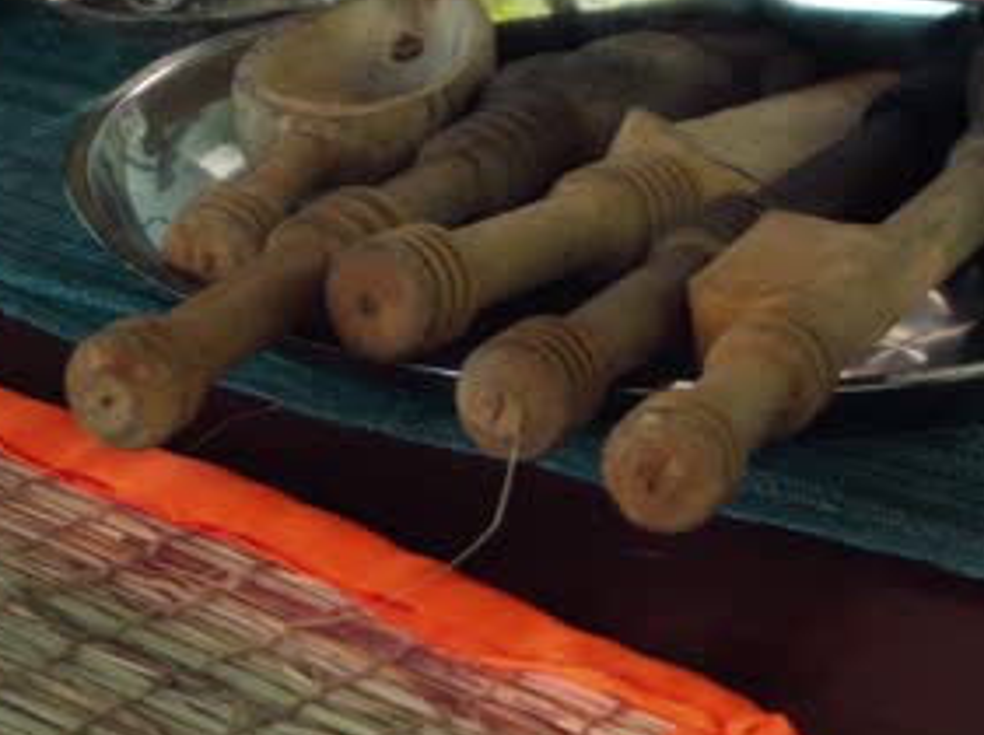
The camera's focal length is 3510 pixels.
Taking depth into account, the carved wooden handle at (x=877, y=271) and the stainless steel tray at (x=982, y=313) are 10.7 cm apart.
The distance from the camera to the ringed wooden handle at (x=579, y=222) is 88.9 cm.
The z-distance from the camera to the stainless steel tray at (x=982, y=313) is 94.5 cm.
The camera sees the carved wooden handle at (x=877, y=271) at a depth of 84.3 cm.
